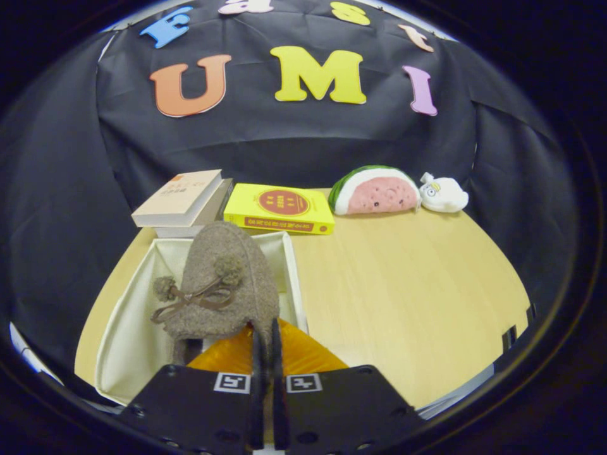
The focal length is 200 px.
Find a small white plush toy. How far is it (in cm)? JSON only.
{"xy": [444, 198], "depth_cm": 50.2}
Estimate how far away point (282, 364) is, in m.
0.079
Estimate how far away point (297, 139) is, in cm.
71.8
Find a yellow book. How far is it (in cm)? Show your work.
Pixel: (270, 207)
Edges: (227, 203), (331, 214)
Size in the image = sqrt((331 - 227)**2 + (214 - 203)**2) = 105 px
Physical size ~ 26.6 cm
Depth = focal length * physical size / size in the image = 200 * 26.6 / 105 = 50.7 cm
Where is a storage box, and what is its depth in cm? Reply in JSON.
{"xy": [135, 342], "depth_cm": 16.3}
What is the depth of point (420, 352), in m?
0.200
